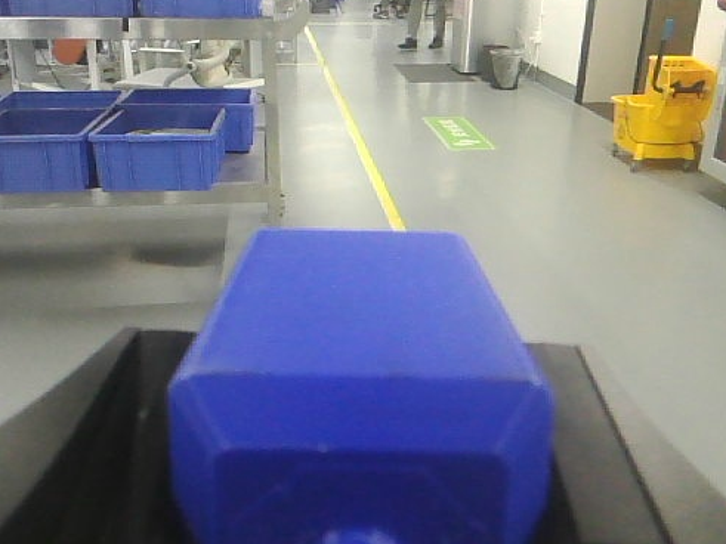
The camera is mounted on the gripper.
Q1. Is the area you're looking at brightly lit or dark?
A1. Brightly lit.

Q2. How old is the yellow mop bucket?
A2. Can't tell from the photo.

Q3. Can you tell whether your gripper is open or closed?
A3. I can't tell for sure, because the big blue part in front of me hides how the gripper is set.

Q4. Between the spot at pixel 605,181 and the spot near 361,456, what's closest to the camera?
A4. That would be the spot near 361,456.

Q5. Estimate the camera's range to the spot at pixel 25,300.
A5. 7.5 feet, roughly.

